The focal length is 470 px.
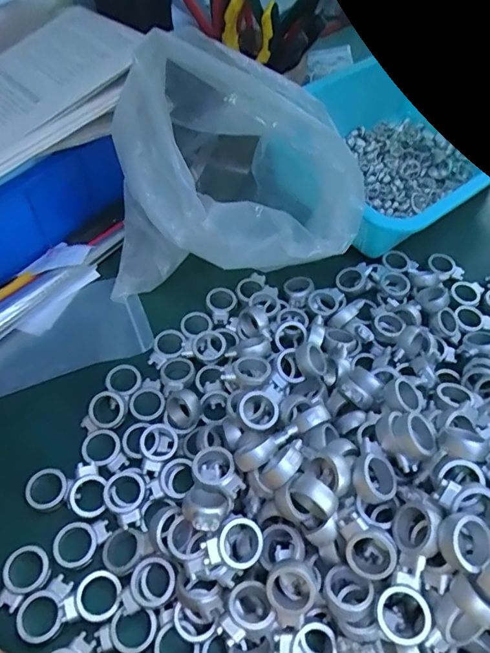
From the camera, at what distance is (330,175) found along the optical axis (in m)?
0.339

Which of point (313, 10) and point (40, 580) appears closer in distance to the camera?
point (40, 580)

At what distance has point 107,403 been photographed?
337 mm

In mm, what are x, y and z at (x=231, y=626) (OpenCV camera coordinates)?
(-7, 154, 242)

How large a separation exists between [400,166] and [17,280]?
386 millimetres

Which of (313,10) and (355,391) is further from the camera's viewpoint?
(313,10)

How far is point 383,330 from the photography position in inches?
15.14

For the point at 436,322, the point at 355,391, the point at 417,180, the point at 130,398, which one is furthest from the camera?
the point at 417,180

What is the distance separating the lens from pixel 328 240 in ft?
1.143

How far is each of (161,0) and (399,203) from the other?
0.279 metres

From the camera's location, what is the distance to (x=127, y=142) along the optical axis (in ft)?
0.996

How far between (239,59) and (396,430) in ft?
0.797

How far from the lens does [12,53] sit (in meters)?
0.364

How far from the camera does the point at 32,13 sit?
441 mm

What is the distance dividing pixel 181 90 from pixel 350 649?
364 millimetres

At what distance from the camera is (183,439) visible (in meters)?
0.328

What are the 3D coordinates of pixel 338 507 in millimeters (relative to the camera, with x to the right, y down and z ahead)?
(51, 99, 258)

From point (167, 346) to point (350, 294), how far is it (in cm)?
16.0

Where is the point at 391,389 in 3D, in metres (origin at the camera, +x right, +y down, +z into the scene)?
(0.095, 0.041, 0.306)

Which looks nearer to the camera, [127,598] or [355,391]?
[127,598]

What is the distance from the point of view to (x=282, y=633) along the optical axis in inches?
9.78

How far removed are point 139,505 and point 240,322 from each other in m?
0.156

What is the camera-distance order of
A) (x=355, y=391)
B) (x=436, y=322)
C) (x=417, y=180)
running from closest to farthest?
(x=355, y=391) → (x=436, y=322) → (x=417, y=180)
